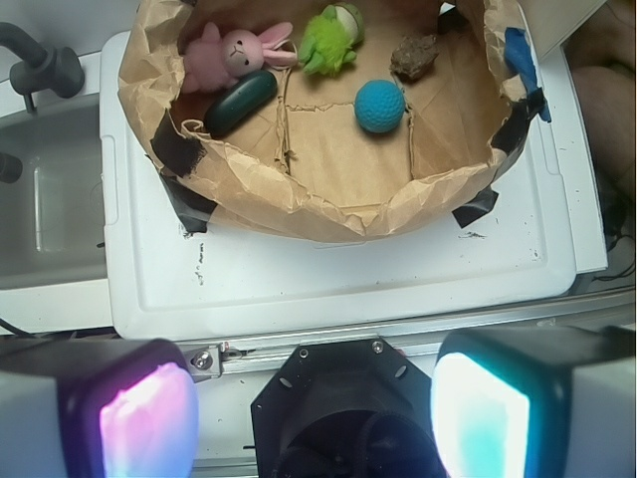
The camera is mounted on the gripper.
**Getting the pink plush rabbit to the small round turquoise-blue dimpled ball means moving it which way on screen, right or left?**
Right.

**To reach the lime-green plush toy, does the pink plush rabbit need to go left or right, judging by the image?**
Right.

**Does the small round turquoise-blue dimpled ball span more than 0.083 m in width? (yes/no)**
No.

**When the crumpled brown paper enclosure is the comparison point, does the pink plush rabbit sit closer to the camera or farther from it?**
Farther.

**To reach the crumpled brown paper enclosure, which is stationary, would the lime-green plush toy move closer to the camera or farther from the camera?**
Closer.

**If someone slid the crumpled brown paper enclosure over to the lime-green plush toy, would it travel up or down in the frame?**
Up.

**In the image, is the crumpled brown paper enclosure up or down from the pink plush rabbit?**
Down.

